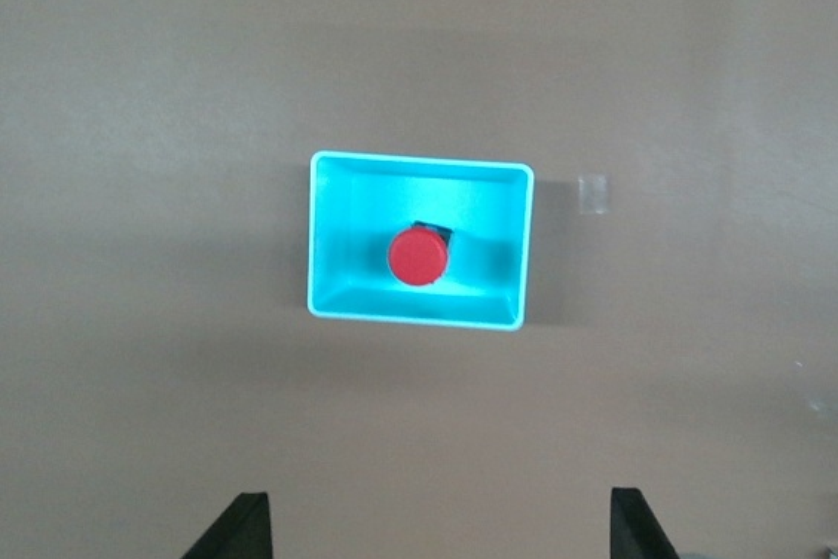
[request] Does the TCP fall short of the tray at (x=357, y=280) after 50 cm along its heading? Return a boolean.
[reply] False
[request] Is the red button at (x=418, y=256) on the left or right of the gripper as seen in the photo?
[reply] Left
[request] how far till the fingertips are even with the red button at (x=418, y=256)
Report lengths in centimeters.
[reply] 21.0 cm
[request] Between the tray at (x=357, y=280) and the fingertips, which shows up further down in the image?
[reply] The fingertips
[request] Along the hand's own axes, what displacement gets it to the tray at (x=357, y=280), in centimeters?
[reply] 8.6 cm to the left, then 4.1 cm up, then 29.1 cm forward
